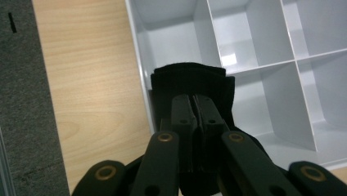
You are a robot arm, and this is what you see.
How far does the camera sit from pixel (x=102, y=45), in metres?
It's 0.190 m away.
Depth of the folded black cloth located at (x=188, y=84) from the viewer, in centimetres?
About 9.9 cm from the camera.
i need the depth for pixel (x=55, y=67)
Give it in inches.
Close to 7.4 in.
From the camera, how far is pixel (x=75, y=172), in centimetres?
I'd say 18.6 cm.
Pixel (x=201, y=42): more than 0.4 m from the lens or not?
no
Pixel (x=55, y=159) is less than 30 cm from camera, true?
no
